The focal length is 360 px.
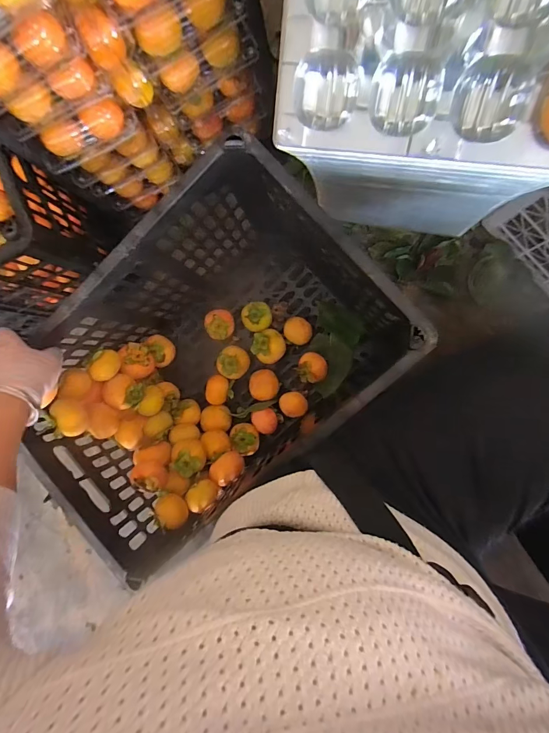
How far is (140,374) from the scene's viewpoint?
633 millimetres

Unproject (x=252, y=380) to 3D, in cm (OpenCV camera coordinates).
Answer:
(-4.3, 2.7, 67.9)

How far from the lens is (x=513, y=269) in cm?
65.4

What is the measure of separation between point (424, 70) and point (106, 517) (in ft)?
1.96

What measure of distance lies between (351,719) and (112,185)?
0.73 meters

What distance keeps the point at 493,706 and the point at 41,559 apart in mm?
961

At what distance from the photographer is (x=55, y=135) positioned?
0.48 m

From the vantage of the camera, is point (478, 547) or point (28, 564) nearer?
point (478, 547)

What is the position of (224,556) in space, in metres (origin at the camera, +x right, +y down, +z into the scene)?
(-0.031, 0.116, 0.218)

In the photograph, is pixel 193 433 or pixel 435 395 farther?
pixel 193 433

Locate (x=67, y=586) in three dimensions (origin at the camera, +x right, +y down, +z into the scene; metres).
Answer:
(-0.463, 0.490, 0.796)

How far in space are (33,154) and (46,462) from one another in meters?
0.42

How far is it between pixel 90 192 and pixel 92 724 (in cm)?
68.7

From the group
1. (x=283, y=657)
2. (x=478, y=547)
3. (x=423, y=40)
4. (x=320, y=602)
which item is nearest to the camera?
(x=283, y=657)

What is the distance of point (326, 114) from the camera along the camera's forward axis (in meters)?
0.31

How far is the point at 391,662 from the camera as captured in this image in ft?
0.55

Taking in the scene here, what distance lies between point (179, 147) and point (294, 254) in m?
0.26

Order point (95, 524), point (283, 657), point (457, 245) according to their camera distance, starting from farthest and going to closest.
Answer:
1. point (457, 245)
2. point (95, 524)
3. point (283, 657)

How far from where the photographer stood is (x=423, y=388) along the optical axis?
1.201ft

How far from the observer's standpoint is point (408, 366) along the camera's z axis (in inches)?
15.44

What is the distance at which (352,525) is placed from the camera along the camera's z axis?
0.30m

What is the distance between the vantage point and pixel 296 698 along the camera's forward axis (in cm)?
14.9
